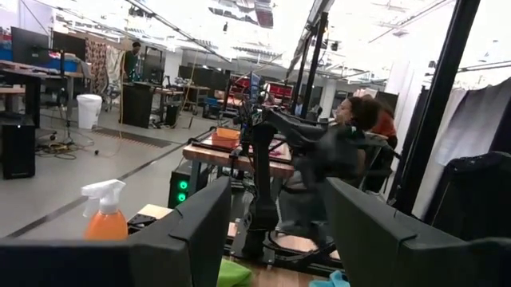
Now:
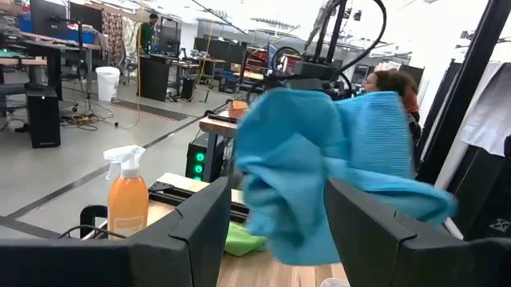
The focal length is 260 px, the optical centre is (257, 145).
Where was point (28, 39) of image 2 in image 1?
[7, 67]
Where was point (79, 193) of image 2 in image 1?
[53, 226]
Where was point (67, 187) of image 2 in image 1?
[40, 221]
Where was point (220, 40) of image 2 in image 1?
[205, 68]
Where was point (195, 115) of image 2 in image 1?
[178, 142]
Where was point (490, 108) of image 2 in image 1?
[460, 131]
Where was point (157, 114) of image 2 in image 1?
[140, 141]
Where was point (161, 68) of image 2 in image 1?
[145, 96]
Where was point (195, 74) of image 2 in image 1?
[179, 101]
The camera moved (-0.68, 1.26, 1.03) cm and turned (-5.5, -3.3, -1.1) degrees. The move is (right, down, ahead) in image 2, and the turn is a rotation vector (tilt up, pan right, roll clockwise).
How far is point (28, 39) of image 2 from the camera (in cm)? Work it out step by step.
Match in image 1: (7, 67)
Lens distortion: small
Without the rotation = (7, 67) rotated by (5.5, 3.3, 1.1) degrees = (28, 39)
Shift in x = 28 - 28 = 0 px, too small to triangulate
Depth by eye ≈ 324.7 cm
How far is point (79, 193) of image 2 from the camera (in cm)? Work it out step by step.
Match in image 1: (53, 226)
Lens distortion: small
Without the rotation = (53, 226) rotated by (5.5, 3.3, 1.1) degrees = (79, 193)
Shift in x = 79 - 79 = 0 px, too small to triangulate
Depth by eye ≈ 219.1 cm
